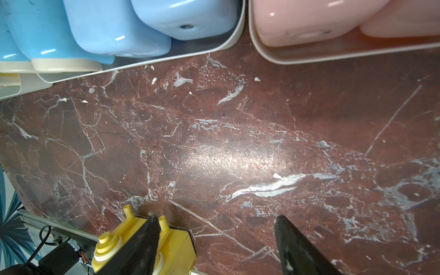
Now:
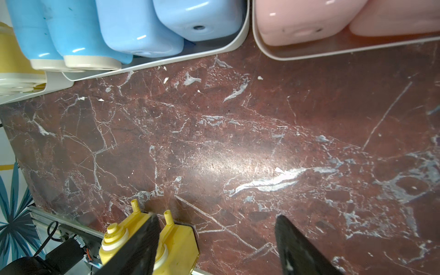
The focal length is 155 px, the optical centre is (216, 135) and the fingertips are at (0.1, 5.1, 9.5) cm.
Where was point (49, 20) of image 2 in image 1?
[8, 16]
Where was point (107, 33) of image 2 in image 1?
[79, 33]
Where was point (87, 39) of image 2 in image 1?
[57, 39]
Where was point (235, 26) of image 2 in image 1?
[228, 24]
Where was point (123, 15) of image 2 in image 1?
[96, 12]
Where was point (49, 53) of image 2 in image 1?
[15, 54]
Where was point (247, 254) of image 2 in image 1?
[244, 256]
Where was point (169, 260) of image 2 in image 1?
[165, 268]
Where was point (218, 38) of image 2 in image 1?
[210, 37]
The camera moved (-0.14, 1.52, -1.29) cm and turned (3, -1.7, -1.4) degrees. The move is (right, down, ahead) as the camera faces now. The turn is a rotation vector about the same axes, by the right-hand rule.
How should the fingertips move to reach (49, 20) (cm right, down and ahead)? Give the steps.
Same point in image 1: (8, 16)
Lens distortion: small
With the camera's turn undone = (8, 16) rotated by (-3, 1.7, 1.4) degrees = (30, 28)
Shift in x = 30 - 49 = -19 px
Pixels from centre = 30 - 216 = -186 px
Depth = (focal length × move right - pixels from centre × move ahead) / shift = (155 × (-0.14) - (-186) × (-1.29)) / (-19) = (-21.7 - 239.94) / (-19) = -261.64 / (-19) = 13.8 cm
Right of the camera ≈ -14.9 cm
Down from the camera ≈ -9.6 cm
From the fingertips = (right, down, depth) - fingertips = (-14.9, -9.6, 13.8) - (0.1, 5.1, 9.5) = (-15.0, -14.7, 4.3) cm
Would the fingertips close on that exact spot? no
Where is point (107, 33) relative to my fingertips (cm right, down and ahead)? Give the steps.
Same point in image 1: (79, 33)
Lens distortion: small
With the camera's turn undone = (79, 33) rotated by (-3, 1.7, 1.4) degrees = (93, 44)
Shift in x = 93 - 107 = -14 px
Pixels from centre = 93 - 216 = -123 px
Depth = (focal length × move right - pixels from centre × move ahead) / shift = (155 × (-0.14) - (-123) × (-1.29)) / (-14) = (-21.7 - 158.67) / (-14) = -180.37 / (-14) = 12.9 cm
Right of the camera ≈ -9.1 cm
Down from the camera ≈ -8.0 cm
From the fingertips = (right, down, depth) - fingertips = (-9.1, -8.0, 12.9) - (0.1, 5.1, 9.5) = (-9.2, -13.1, 3.4) cm
Would the fingertips close on that exact spot? no
